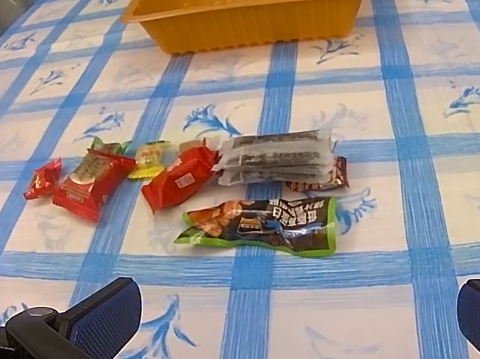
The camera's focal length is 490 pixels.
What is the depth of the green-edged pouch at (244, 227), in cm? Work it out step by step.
True span: about 10.1 cm
Edge pixels: (185, 229), (335, 226)
Span in the image = sqrt((335 - 185)^2 + (229 - 226)^2) = 150 px
Distance from the camera = focal length * true span / span in the image = 490 * 10.1 / 150 = 33.0 cm
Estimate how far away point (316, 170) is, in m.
0.334
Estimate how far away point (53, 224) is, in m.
0.363
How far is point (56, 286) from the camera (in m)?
0.317
